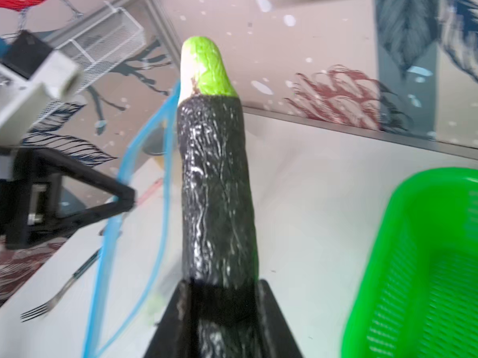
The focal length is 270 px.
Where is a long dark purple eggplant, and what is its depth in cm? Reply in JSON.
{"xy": [221, 265], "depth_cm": 8.9}
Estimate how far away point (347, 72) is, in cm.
50.6
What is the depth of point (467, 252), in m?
0.32
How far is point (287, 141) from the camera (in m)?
0.59
